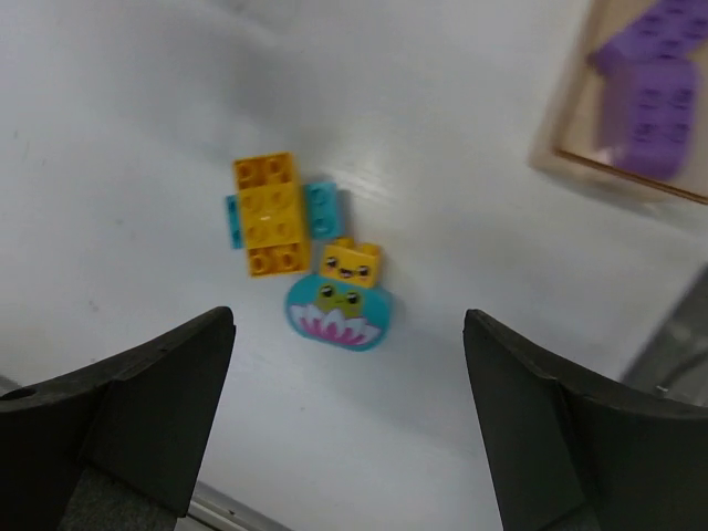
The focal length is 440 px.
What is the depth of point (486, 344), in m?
0.119
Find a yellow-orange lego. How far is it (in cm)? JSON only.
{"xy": [352, 264], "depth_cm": 24.9}
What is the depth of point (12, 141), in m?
0.302
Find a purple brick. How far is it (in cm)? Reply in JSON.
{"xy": [645, 129], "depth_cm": 21.3}
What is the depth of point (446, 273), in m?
0.273
